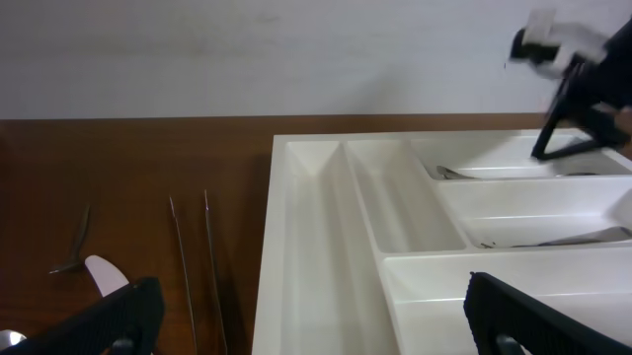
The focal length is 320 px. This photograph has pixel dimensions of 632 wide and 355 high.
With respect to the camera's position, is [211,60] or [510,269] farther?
[211,60]

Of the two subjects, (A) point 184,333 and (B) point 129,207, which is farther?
(B) point 129,207

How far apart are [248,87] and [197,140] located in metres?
0.141

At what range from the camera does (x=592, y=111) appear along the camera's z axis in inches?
11.37

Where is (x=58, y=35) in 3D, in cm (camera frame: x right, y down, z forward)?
(-43.0, -23.7, 52.8)

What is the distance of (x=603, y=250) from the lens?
0.263 m

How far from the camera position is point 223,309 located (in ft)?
0.891

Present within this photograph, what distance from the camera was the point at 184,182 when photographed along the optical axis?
425 mm

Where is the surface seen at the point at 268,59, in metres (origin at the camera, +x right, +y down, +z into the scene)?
(-0.086, -0.208, 0.561)

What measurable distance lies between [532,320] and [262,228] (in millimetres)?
306

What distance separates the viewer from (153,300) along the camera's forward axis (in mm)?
90

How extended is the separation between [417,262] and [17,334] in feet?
1.011

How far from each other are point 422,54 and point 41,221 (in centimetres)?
60.1

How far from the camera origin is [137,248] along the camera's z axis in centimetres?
32.7

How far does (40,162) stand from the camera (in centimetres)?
46.6

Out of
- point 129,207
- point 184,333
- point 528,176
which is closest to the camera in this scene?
point 184,333

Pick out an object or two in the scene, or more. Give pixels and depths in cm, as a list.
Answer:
- container [316,227]: 35.6 cm

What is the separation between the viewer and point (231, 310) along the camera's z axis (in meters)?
0.271
